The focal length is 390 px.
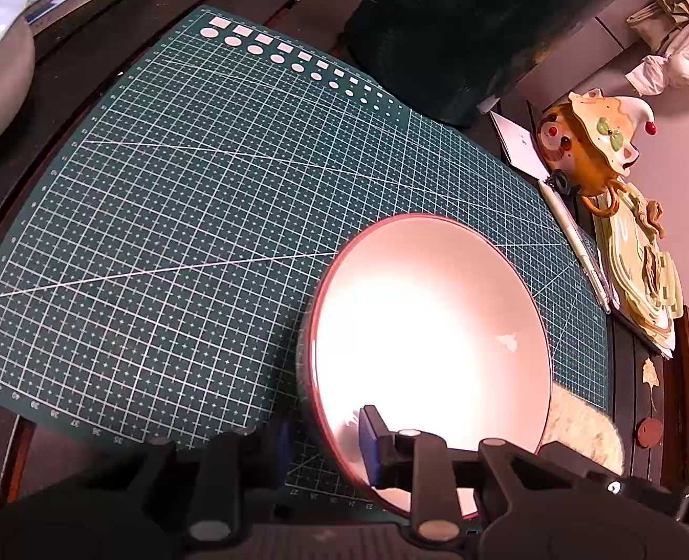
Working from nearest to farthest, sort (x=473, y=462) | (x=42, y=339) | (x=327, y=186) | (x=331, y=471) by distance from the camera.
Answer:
(x=473, y=462) → (x=42, y=339) → (x=331, y=471) → (x=327, y=186)

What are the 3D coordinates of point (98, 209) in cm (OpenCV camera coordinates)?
(-11.7, -3.7, 15.8)

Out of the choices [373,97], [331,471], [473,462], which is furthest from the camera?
[373,97]

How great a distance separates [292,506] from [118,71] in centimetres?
27.2

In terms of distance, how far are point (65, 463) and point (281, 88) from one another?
25.0 cm

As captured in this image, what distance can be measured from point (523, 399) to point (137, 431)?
0.169 metres

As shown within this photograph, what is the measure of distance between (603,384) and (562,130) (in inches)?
10.20

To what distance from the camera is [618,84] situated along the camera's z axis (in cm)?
124.6

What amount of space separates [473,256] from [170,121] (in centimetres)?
17.6

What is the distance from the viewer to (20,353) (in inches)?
4.72

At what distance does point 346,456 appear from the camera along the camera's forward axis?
0.123 metres

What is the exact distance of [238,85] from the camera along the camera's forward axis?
225 millimetres

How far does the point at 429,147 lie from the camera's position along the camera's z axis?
286 millimetres

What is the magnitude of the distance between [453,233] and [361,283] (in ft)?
0.148

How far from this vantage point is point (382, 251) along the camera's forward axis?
15.1cm

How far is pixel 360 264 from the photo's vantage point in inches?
5.80

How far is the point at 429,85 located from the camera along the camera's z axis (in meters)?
0.278

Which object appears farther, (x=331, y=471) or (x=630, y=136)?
(x=630, y=136)

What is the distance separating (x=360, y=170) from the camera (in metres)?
0.242

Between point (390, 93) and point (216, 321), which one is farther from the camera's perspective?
point (390, 93)

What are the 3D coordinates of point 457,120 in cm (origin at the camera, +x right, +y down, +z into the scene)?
(9.8, -14.0, 30.8)

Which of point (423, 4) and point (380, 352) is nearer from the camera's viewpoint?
point (380, 352)

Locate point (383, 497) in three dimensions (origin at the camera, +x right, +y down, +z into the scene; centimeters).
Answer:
(1.3, 6.9, 11.0)
